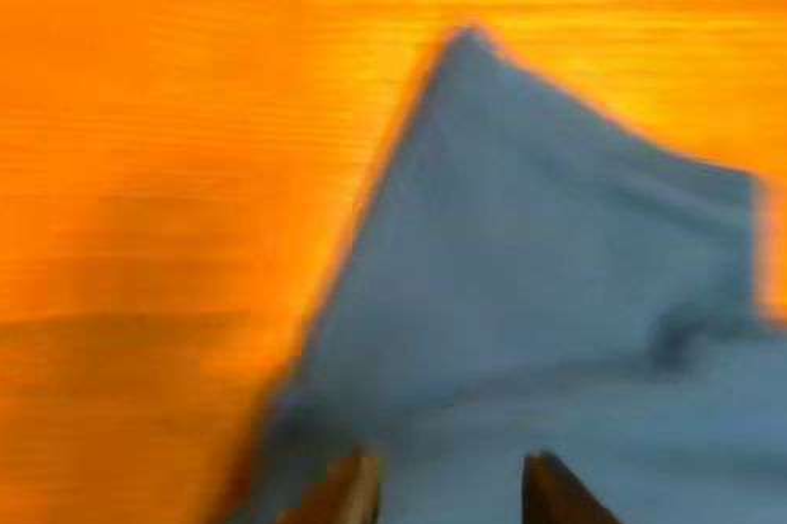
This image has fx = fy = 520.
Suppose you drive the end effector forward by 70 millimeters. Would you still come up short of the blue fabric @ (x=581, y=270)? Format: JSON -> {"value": true}
